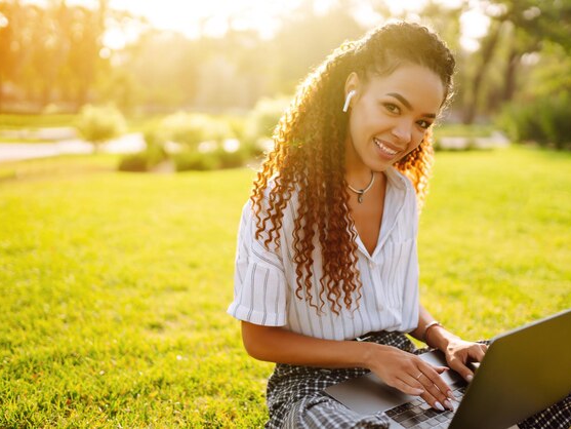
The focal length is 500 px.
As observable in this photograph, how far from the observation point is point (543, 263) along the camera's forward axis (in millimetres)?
5263

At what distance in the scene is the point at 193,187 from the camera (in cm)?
971

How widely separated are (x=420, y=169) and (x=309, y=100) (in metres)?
0.76

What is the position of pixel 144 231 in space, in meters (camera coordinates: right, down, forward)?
(-1.76, 0.21, 6.29)

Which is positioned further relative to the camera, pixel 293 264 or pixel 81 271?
pixel 81 271

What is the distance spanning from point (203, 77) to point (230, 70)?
403 centimetres

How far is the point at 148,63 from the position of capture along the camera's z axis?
180ft

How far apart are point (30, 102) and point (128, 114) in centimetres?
1051

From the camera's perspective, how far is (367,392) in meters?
1.66

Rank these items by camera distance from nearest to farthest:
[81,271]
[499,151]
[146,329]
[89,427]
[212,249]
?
[89,427] < [146,329] < [81,271] < [212,249] < [499,151]

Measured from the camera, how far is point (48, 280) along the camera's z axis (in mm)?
4454

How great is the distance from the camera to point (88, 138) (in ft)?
51.1

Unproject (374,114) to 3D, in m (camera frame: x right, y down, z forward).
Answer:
(0.31, -0.34, 1.70)

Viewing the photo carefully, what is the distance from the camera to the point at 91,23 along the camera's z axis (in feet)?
106

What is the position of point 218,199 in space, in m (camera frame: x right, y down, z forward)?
(-1.13, -0.25, 8.52)

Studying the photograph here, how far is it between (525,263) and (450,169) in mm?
6177

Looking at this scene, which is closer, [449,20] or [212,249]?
[212,249]

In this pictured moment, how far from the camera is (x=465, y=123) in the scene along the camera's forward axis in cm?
3719

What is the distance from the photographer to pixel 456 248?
18.8 feet

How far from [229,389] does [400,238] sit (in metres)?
1.48

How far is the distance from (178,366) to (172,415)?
0.50 metres

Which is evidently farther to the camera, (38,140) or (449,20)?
(449,20)

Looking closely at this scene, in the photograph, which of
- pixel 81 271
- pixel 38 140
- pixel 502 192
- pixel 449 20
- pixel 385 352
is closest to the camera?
pixel 385 352
